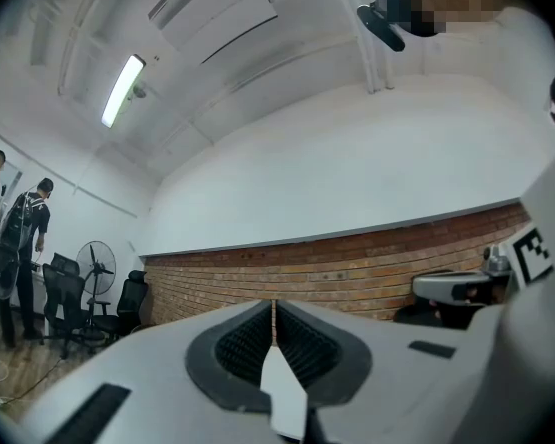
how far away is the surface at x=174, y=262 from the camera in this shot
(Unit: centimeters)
Roughly 163.7 cm
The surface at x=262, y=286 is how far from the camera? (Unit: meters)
Roughly 1.007 m
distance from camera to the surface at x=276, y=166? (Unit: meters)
Roughly 1.201 m
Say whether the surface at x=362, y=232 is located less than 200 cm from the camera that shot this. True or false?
True
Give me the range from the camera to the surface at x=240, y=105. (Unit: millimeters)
Roughly 1577 mm
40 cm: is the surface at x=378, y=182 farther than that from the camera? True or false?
True
